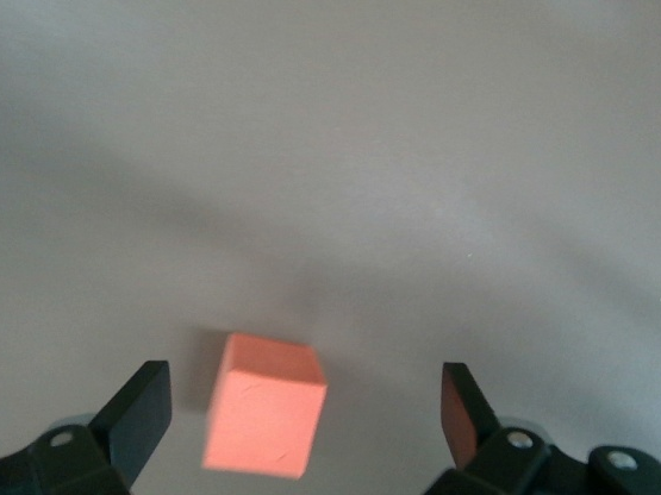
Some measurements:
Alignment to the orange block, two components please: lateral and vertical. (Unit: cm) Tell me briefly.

Needs 2.8 centimeters left and 5.1 centimeters down to point at the orange block.

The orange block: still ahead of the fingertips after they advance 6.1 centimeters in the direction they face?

yes

